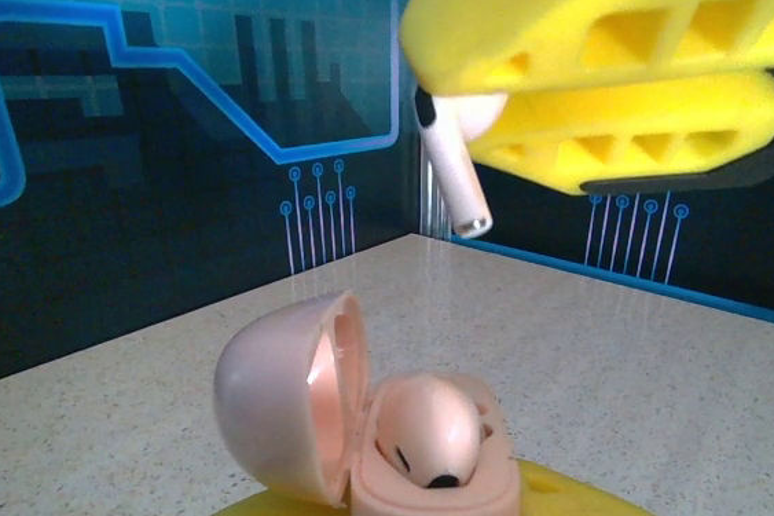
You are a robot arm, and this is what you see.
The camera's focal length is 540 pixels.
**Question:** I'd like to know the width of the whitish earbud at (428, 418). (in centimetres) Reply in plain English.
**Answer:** A grasp on the whitish earbud at (428, 418) requires a jaw opening of about 1.3 centimetres.

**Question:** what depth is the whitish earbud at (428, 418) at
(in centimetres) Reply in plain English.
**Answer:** The whitish earbud at (428, 418) has a depth from the camera of 6.2 centimetres.

